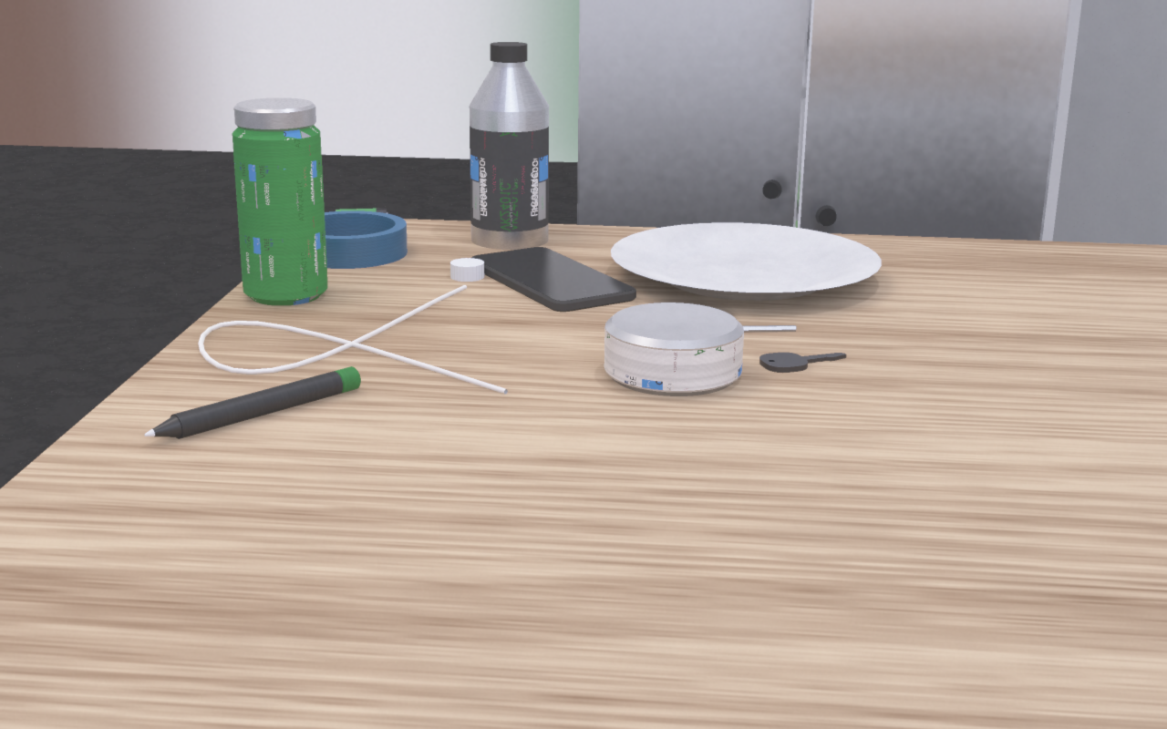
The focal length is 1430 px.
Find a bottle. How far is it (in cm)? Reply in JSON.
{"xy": [509, 155], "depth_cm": 114.5}
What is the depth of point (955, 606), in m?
0.615
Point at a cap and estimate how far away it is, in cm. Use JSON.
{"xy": [467, 270], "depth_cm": 107.7}
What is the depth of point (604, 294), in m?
1.024
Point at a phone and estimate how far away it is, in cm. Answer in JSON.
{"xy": [554, 279], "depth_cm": 105.9}
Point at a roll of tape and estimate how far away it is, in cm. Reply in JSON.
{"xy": [366, 245], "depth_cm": 110.8}
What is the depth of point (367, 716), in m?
0.530
